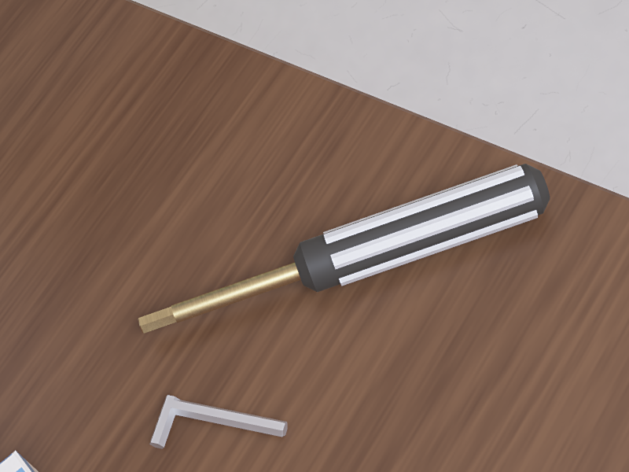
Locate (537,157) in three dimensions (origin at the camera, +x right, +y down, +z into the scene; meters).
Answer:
(0.180, -0.063, 1.095)

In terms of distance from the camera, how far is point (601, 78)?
1120 millimetres

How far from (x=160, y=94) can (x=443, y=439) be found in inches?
5.81

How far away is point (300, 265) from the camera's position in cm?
37.1

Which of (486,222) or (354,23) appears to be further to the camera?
(354,23)

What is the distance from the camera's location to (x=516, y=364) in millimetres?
359

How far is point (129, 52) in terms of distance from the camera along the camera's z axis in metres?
0.44

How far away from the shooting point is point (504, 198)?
0.37 metres

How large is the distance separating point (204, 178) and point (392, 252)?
70mm

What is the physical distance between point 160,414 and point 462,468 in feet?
0.27

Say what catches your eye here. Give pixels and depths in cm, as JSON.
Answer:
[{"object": "hex key", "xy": [211, 416], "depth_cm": 36.5}]

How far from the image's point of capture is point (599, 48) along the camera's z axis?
1.14 m

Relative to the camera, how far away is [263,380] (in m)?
0.37

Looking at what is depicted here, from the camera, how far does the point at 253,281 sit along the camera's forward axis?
1.231ft

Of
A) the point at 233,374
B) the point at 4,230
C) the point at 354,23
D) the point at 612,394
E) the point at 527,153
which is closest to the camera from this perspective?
the point at 612,394

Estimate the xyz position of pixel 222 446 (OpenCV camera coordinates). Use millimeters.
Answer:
(-25, 56, 364)

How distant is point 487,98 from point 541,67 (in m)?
0.05

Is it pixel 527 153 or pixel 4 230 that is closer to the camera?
pixel 4 230
